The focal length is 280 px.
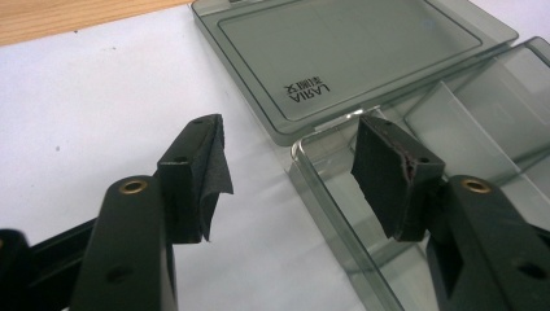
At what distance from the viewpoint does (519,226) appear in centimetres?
6.1

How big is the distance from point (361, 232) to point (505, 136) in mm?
122

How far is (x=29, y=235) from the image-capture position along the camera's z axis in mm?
139

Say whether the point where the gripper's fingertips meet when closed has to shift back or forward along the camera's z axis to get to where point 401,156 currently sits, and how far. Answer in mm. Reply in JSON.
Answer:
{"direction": "back", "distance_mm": 25}

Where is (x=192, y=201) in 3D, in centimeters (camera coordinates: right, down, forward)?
(-2.3, 1.3, 7.9)

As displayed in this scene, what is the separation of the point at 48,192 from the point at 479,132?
234 mm

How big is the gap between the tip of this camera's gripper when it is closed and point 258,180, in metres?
0.064

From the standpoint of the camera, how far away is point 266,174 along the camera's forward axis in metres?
0.169

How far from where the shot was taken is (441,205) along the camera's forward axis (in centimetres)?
7.7

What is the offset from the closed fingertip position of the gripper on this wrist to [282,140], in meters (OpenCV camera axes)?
(-0.001, -0.003, 0.039)

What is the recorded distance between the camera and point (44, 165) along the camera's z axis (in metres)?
0.154

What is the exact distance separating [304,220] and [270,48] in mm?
125

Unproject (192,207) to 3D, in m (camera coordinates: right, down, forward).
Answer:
(-0.023, 0.015, 0.080)

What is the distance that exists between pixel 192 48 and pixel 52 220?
0.136 meters

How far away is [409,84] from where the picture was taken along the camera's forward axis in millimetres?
158

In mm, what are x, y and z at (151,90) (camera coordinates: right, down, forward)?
(-81, -43, 182)

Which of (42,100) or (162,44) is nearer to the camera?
(42,100)

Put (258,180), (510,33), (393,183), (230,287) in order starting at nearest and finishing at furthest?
(393,183) < (230,287) < (258,180) < (510,33)

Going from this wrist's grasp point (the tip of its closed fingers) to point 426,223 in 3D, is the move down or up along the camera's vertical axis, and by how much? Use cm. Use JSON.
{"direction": "down", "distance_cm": 2.5}

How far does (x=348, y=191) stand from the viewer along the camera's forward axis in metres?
0.170

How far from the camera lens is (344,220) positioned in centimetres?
12.1

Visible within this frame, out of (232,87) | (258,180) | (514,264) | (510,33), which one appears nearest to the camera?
(514,264)

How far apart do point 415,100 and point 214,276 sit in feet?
0.521

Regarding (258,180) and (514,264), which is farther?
(258,180)

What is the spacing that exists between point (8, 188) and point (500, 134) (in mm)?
297

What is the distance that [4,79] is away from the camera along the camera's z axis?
17.2 cm
